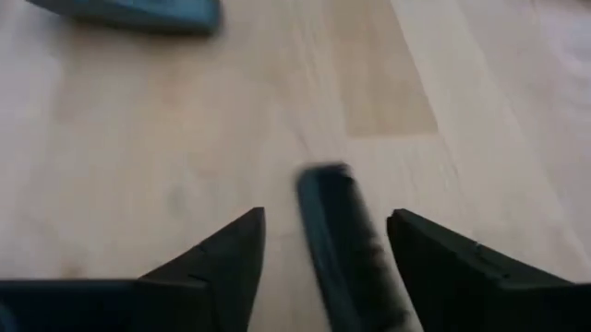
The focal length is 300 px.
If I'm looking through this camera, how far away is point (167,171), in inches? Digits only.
5.4

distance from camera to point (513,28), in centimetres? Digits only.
20.4

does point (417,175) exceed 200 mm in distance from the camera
No.

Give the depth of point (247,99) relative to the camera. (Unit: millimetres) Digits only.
159

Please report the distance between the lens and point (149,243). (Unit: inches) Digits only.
4.8

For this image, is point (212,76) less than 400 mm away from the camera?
Yes.

